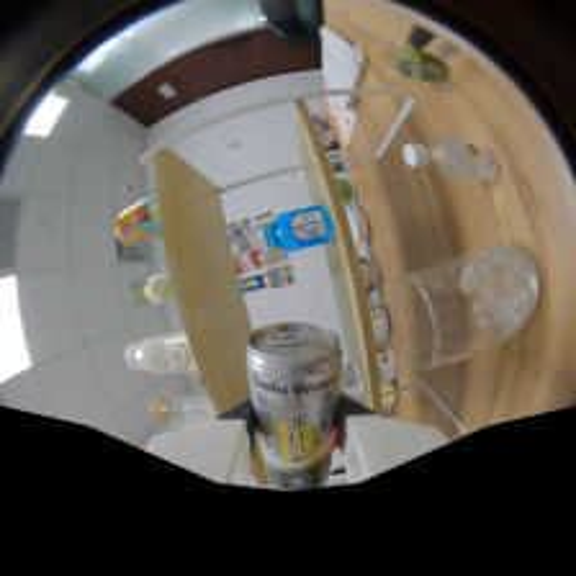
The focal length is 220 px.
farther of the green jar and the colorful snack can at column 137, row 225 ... green jar
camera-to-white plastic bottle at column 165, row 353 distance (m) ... 0.23
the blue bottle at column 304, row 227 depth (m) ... 0.20
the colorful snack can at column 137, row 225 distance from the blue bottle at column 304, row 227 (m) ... 0.20
